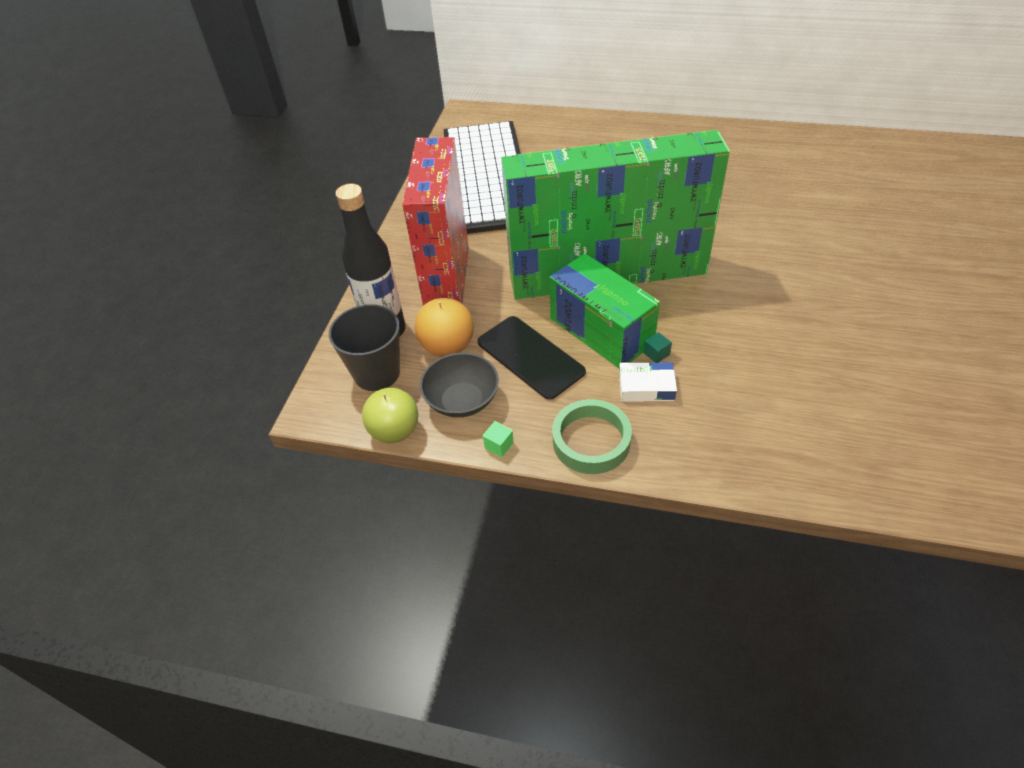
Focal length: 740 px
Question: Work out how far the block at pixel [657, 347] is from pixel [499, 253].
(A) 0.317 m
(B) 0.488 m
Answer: A

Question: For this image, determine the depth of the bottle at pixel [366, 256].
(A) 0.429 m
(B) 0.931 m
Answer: B

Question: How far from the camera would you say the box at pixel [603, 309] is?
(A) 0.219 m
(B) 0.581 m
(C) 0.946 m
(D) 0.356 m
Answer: C

